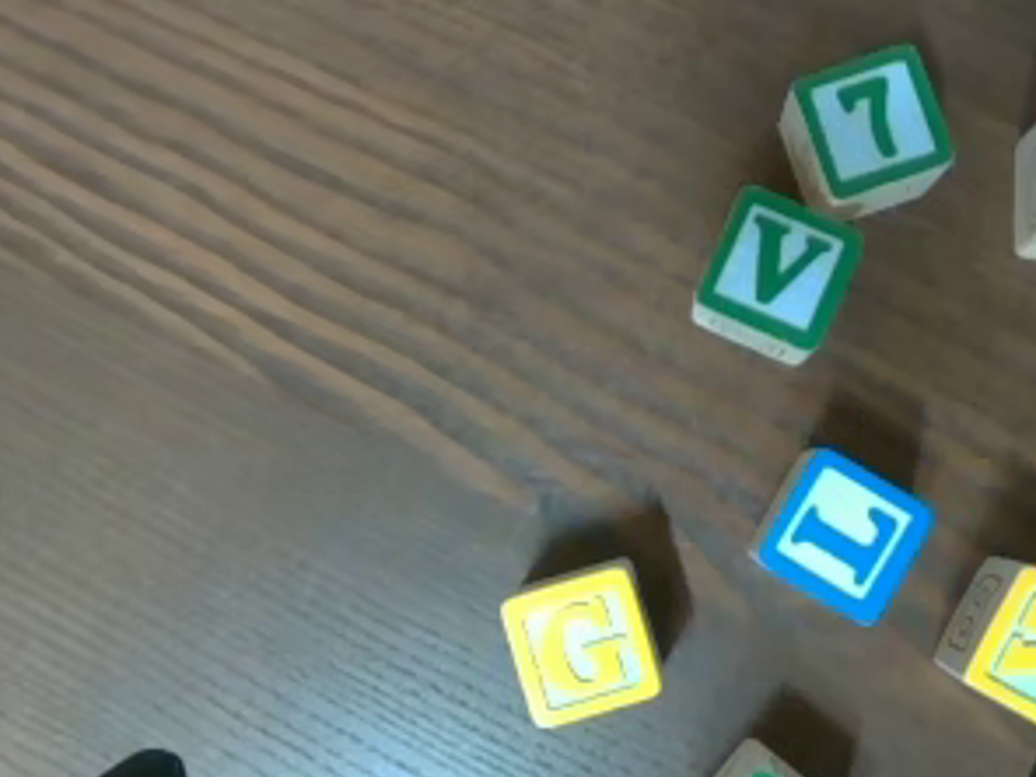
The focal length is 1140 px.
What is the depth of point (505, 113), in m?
0.29
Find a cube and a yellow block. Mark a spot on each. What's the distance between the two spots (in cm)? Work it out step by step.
Cube: at (859, 120), depth ≈ 25.8 cm
Yellow block: at (579, 642), depth ≈ 25.5 cm
Gap across the image ≈ 13.4 cm
Depth gap = 25.8 - 25.5 = 0.3 cm
Distance = sqrt(gap across the image^2 + depth gap^2) = sqrt(13.4^2 + 0.3^2) = 13.4 cm
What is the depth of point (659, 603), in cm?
28.5
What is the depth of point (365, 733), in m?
0.29
